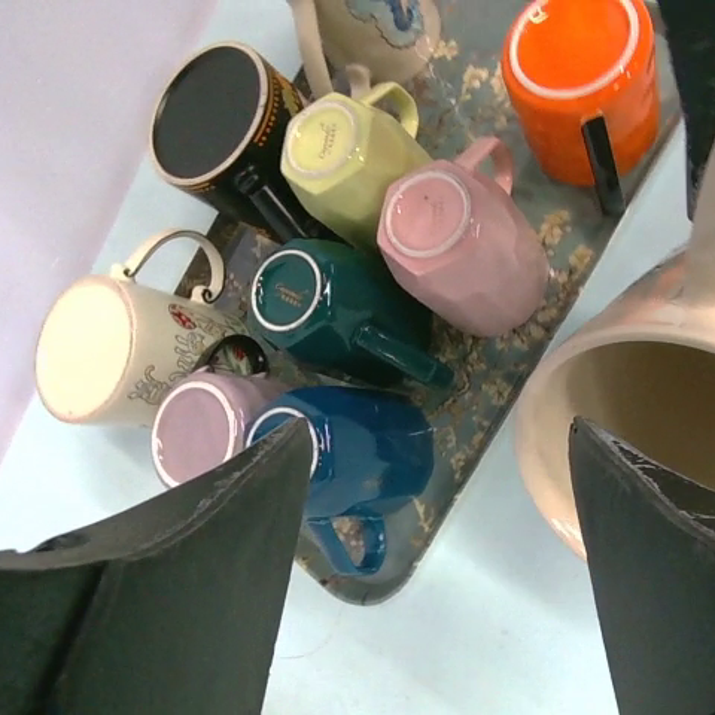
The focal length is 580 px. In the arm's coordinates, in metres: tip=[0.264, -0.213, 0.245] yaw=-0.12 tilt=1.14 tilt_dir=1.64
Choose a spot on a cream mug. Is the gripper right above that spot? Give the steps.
Cream mug: at (106, 350)
Going straight down, the gripper lands at: (588, 464)
Gap right in the picture: about -0.285 m
Gap up in the picture: about 0.076 m
Picture right, in the arm's axes = (cos(yaw), sin(yaw)) = (cos(-0.12), sin(-0.12)) = (0.993, -0.120)
Picture up, in the arm's axes = (-sin(yaw), cos(yaw)) = (0.120, 0.993)
Move = gap right * picture right + gap up * picture up = -0.285 * (0.993, -0.120) + 0.076 * (0.120, 0.993) = (-0.274, 0.110) m
Goal = tip + move = (0.264, -0.213) + (-0.274, 0.110) = (-0.010, -0.103) m
Length of the move = sqrt((-0.274)^2 + 0.110^2) = 0.295 m
Lined up (within 0.02 m)? 0.295 >= 0.02, so no
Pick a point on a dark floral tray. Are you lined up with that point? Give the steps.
Dark floral tray: at (411, 522)
Going straight down, the gripper lands at: (588, 464)
Gap right in the picture: about -0.120 m
Gap up in the picture: about -0.035 m
Picture right, in the arm's axes = (cos(yaw), sin(yaw)) = (cos(-0.12), sin(-0.12)) = (0.993, -0.120)
Picture up, in the arm's axes = (-sin(yaw), cos(yaw)) = (0.120, 0.993)
Move = gap right * picture right + gap up * picture up = -0.120 * (0.993, -0.120) + (-0.035) * (0.120, 0.993) = (-0.123, -0.020) m
Goal = tip + move = (0.264, -0.213) + (-0.123, -0.020) = (0.141, -0.233) m
Length of the move = sqrt((-0.123)^2 + (-0.020)^2) = 0.125 m
Lined up (within 0.02 m)? 0.125 >= 0.02, so no
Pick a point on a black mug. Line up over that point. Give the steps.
Black mug: at (218, 119)
Going straight down, the gripper lands at: (588, 464)
Gap right in the picture: about -0.197 m
Gap up in the picture: about 0.216 m
Picture right, in the arm's axes = (cos(yaw), sin(yaw)) = (cos(-0.12), sin(-0.12)) = (0.993, -0.120)
Picture up, in the arm's axes = (-sin(yaw), cos(yaw)) = (0.120, 0.993)
Move = gap right * picture right + gap up * picture up = -0.197 * (0.993, -0.120) + 0.216 * (0.120, 0.993) = (-0.170, 0.238) m
Goal = tip + move = (0.264, -0.213) + (-0.170, 0.238) = (0.094, 0.025) m
Length of the move = sqrt((-0.170)^2 + 0.238^2) = 0.292 m
Lined up to begin with (within 0.02 m)? 0.292 >= 0.02, so no
